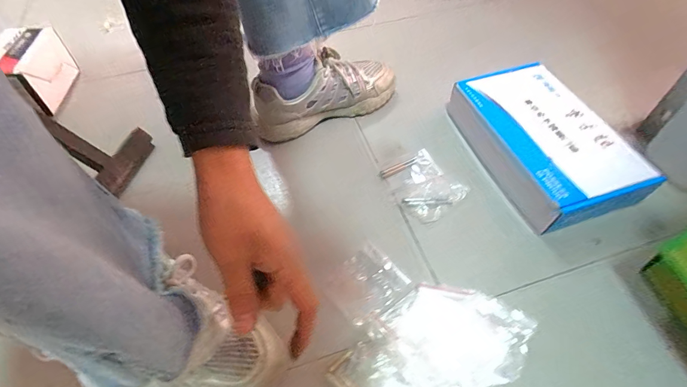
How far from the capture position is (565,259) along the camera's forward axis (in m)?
0.423

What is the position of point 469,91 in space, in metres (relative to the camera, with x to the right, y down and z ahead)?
(0.184, -0.150, 0.529)

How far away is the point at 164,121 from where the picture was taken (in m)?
0.565

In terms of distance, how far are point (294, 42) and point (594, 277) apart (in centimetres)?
44.7

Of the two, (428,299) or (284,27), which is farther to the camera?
(284,27)

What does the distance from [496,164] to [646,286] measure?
211mm

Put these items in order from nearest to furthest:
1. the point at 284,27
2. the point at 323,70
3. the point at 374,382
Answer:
the point at 374,382
the point at 284,27
the point at 323,70

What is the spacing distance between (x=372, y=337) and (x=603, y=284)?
0.266m

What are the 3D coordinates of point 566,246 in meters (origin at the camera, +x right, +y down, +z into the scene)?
(0.270, 0.064, 0.435)

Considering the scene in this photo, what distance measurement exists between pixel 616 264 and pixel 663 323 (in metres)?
0.069

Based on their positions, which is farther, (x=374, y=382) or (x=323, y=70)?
(x=323, y=70)

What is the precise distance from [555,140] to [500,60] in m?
0.707

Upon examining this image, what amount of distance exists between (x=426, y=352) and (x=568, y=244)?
227mm

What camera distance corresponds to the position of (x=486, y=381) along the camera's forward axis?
348 mm

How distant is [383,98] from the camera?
1.924ft

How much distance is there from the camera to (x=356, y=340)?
373mm

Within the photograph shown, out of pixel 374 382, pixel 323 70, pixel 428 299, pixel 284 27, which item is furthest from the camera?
pixel 323 70

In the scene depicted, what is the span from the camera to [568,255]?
1.397 ft

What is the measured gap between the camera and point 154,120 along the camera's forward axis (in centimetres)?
56.2

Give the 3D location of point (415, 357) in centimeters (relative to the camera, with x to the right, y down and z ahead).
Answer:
(7.1, 16.2, 35.7)

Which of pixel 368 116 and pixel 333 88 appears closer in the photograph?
pixel 333 88

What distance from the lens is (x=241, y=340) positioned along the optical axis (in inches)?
13.44

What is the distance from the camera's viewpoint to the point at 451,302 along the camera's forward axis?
1.254 ft
